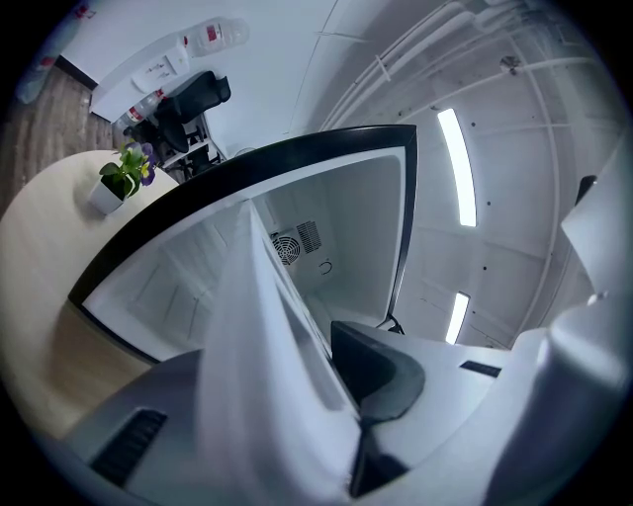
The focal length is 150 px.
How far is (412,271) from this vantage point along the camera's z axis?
3.385 m

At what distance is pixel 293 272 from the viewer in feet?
1.344

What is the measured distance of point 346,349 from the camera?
8.0 centimetres

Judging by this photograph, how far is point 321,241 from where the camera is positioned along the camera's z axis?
39.8 centimetres

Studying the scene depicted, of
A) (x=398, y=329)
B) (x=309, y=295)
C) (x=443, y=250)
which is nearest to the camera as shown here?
(x=398, y=329)

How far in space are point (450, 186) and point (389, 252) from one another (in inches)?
109.27

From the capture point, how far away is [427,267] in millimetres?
2908

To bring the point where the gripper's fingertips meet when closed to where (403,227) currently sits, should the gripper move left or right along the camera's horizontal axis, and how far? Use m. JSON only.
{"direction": "right", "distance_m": 0.106}

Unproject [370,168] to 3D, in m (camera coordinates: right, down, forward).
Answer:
(0.066, -0.103, 0.163)

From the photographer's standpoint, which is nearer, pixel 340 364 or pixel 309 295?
pixel 340 364

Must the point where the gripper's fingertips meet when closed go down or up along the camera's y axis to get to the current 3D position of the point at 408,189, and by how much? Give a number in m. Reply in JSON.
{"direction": "up", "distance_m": 0.127}

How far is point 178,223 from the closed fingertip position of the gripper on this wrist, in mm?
132

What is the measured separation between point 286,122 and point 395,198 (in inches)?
133.62

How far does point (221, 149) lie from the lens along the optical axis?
1.674m

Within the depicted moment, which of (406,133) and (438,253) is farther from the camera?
(438,253)

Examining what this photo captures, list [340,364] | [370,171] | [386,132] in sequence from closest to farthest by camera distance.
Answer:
1. [340,364]
2. [386,132]
3. [370,171]

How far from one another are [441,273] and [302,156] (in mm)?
3660

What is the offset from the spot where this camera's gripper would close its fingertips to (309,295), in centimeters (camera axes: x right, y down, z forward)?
(-3.3, 8.0, 34.6)

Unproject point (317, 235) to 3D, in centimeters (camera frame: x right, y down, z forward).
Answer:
(0.3, -4.4, 38.4)

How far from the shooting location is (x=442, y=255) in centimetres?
244.9

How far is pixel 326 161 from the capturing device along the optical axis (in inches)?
4.10

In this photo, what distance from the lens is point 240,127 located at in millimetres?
1889

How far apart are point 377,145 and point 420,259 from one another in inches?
147.24

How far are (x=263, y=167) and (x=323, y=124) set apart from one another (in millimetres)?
3912

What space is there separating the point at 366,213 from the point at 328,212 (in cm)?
15.0

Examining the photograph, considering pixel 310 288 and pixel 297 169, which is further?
pixel 310 288

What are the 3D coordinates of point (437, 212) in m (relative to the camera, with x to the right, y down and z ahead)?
(2.192, -0.719, 2.234)
